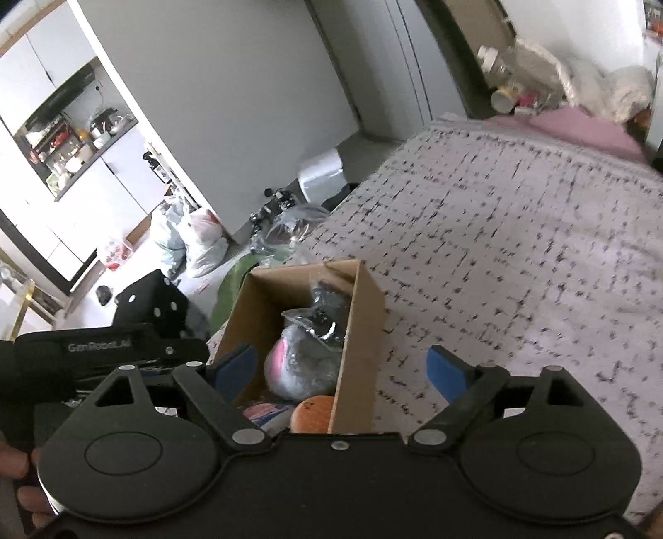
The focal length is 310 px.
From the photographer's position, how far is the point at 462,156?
490mm

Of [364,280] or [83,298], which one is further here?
[83,298]

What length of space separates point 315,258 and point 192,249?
42.83 inches

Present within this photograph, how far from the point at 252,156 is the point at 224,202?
0.797 feet

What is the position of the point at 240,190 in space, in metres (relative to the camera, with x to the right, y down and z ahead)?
(-0.453, -0.376, 1.322)

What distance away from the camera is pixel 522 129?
0.50 metres

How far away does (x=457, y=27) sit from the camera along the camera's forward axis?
509mm

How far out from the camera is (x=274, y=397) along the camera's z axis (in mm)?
340

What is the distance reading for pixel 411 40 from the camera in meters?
0.94

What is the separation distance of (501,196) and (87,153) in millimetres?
2527

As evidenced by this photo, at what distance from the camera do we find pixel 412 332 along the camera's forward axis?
347 millimetres

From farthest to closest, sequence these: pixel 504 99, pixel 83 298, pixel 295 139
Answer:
1. pixel 83 298
2. pixel 295 139
3. pixel 504 99

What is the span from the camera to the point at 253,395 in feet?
1.13

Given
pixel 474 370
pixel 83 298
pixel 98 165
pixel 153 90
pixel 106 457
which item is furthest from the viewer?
pixel 83 298

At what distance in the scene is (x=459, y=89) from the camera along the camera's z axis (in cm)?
60.4

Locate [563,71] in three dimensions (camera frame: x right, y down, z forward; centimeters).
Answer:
(47.8, -43.1, 42.5)

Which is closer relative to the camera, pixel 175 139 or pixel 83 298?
pixel 175 139

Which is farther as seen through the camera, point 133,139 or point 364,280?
point 133,139

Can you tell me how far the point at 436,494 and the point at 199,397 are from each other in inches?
2.32

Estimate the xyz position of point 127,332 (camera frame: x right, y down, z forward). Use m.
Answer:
(-0.105, 0.029, 0.124)

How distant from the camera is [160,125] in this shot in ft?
3.15

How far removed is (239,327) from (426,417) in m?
0.23

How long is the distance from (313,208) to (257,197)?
0.33m
